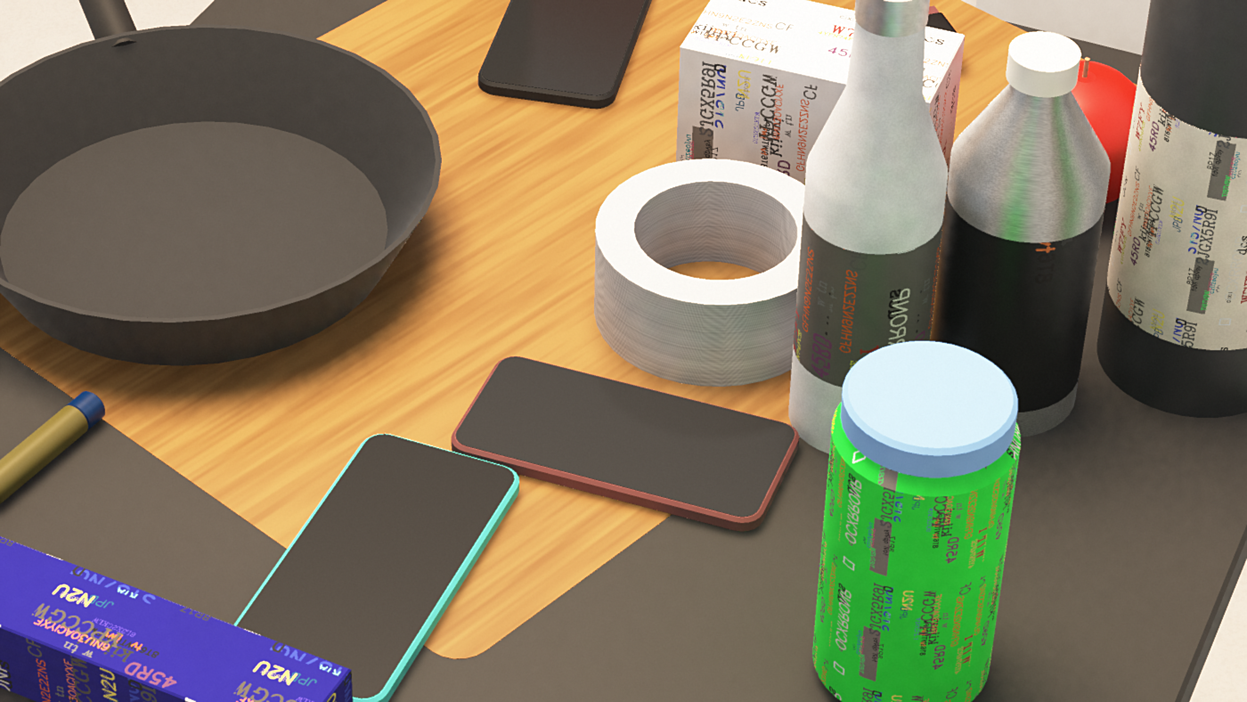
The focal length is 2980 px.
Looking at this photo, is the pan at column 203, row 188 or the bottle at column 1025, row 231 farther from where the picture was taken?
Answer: the pan
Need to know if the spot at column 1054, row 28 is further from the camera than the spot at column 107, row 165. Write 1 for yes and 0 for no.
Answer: 1
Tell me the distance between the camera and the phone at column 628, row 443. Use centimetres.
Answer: 132cm
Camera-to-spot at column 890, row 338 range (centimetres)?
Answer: 128cm
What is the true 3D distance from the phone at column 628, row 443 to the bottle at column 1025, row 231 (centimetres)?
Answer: 20cm
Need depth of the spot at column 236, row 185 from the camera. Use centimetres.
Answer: 147cm
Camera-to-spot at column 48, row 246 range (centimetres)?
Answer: 143cm
